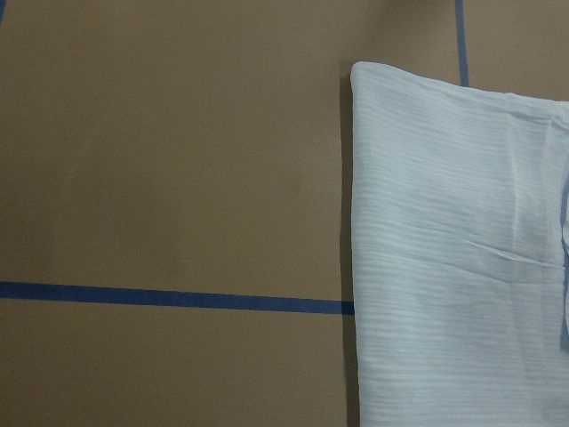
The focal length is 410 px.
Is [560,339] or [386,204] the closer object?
[386,204]

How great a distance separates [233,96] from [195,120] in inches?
1.48

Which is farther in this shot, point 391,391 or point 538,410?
point 538,410

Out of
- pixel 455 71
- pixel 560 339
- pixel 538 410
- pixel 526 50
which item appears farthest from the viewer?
pixel 526 50

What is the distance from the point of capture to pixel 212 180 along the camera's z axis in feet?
0.99

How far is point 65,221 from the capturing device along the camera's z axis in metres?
0.27

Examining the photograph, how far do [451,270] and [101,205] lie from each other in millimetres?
275

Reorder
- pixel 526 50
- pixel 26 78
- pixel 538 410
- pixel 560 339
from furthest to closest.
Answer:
pixel 526 50
pixel 560 339
pixel 538 410
pixel 26 78

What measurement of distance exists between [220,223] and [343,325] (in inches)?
4.65

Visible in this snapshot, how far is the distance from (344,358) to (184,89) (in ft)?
0.76

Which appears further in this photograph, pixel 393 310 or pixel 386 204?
pixel 386 204

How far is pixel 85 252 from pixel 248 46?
202mm

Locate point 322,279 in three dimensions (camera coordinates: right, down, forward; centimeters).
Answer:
(2.8, 4.8, 31.0)

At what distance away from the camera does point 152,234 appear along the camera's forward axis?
0.920 feet

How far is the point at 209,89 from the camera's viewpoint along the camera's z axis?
318mm

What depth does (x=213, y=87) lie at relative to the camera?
32.0cm

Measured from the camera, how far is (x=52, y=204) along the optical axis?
10.45 inches

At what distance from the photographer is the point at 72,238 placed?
10.41 inches

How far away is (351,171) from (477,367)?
189 millimetres

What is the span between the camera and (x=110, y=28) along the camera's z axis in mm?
305

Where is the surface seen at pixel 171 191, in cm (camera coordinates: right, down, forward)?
(-8.0, -1.7, 29.1)

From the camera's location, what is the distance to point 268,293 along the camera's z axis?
0.29m

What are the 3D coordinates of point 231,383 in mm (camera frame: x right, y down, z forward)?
(-35, 111, 273)
